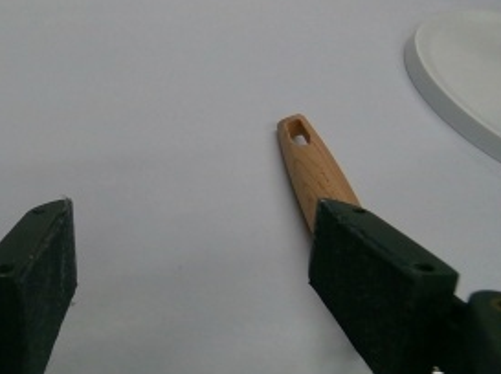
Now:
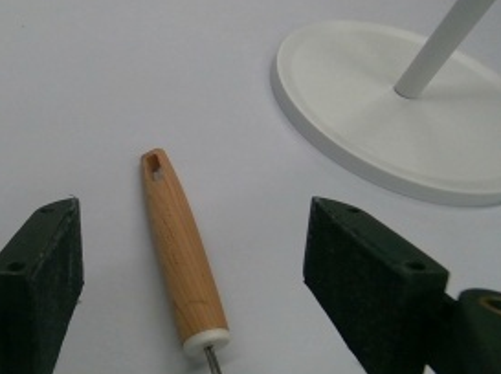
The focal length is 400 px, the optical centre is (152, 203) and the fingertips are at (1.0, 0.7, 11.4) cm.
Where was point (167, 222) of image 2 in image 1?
[325, 186]
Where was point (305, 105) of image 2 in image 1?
[451, 91]
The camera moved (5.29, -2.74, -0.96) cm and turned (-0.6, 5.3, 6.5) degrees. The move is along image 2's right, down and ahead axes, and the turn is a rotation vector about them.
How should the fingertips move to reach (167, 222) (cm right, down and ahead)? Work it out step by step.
In image 1: (325, 186)
Lens distortion: small
Corrected for the turn = (325, 186) rotated by (0.6, -5.3, -6.5) degrees = (280, 166)
Disparity in x = 280 - 167 = 113 px
Pixels from centre = 280 - 152 = 128 px
Depth = (focal length · move right - pixels from centre · move ahead) / disparity = (400 · 5.29 - 128 · (-0.96)) / 113 = (2116 - (-122.88)) / 113 = 2238.88 / 113 = 19.8 cm
Right of the camera = (x - centre x) · depth / focal length = (167 - 152) · 19.8 / 400 = 0.7 cm
Down from the camera = (y - centre y) · depth / focal length = (222 - 203) · 19.8 / 400 = 0.9 cm
From the fingertips = (right, down, depth) - fingertips = (0.7, 0.9, 19.8) - (1.0, 0.7, 11.4) = (-0.3, 0.2, 8.4) cm
Between the fingers? no
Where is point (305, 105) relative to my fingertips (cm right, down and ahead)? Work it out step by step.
In image 1: (451, 91)
Lens distortion: small
Corrected for the turn = (451, 91) rotated by (0.6, -5.3, -6.5) degrees = (384, 64)
Disparity in x = 384 - 305 = 79 px
Pixels from centre = 384 - 152 = 232 px
Depth = (focal length · move right - pixels from centre · move ahead) / disparity = (400 · 5.29 - 232 · (-0.96)) / 79 = (2116 - (-222.72)) / 79 = 2338.72 / 79 = 29.6 cm
Right of the camera = (x - centre x) · depth / focal length = (305 - 152) · 29.6 / 400 = 11.3 cm
Down from the camera = (y - centre y) · depth / focal length = (105 - 203) · 29.6 / 400 = -7.3 cm
From the fingertips = (right, down, depth) - fingertips = (11.3, -7.3, 29.6) - (1.0, 0.7, 11.4) = (10.3, -8.0, 18.2) cm
Between the fingers? no
